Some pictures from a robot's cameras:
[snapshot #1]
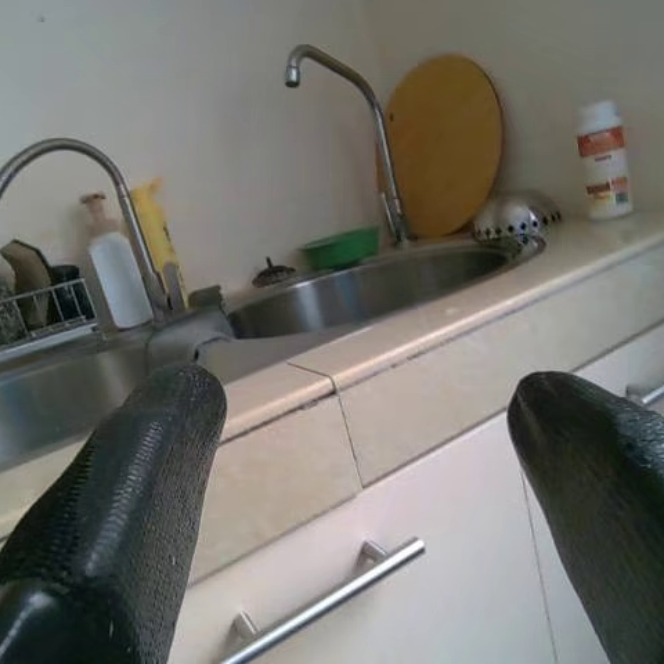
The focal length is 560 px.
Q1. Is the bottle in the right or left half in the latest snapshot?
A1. right

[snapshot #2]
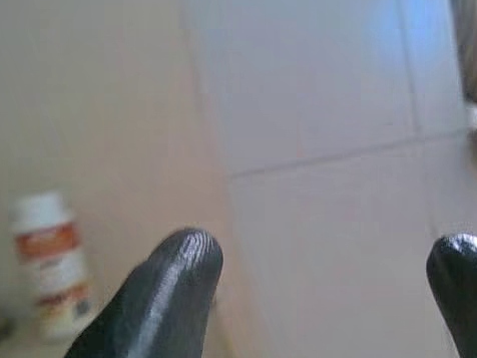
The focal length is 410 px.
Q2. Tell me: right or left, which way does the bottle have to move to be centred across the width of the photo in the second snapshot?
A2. right

